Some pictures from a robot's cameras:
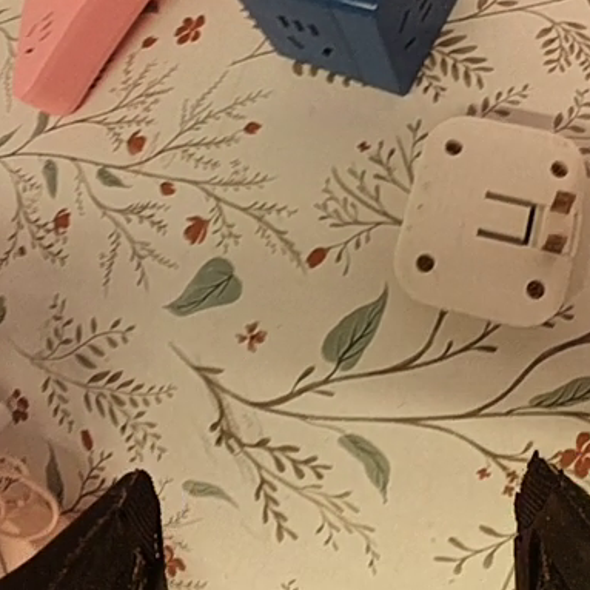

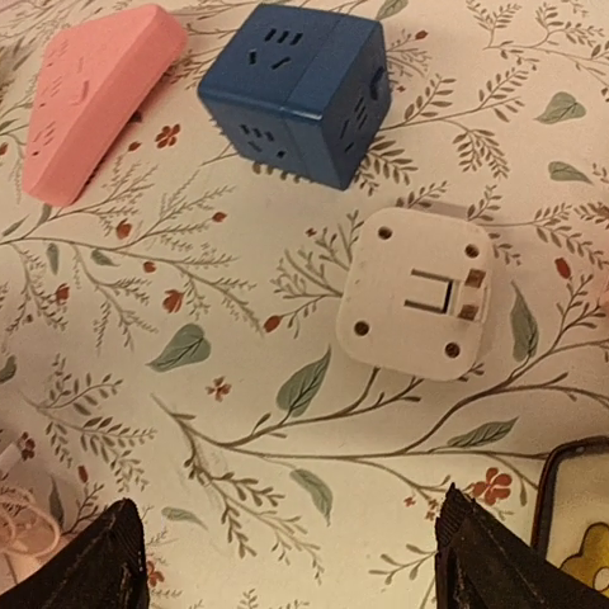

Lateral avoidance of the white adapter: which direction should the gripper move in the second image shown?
left

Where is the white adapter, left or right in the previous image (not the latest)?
right

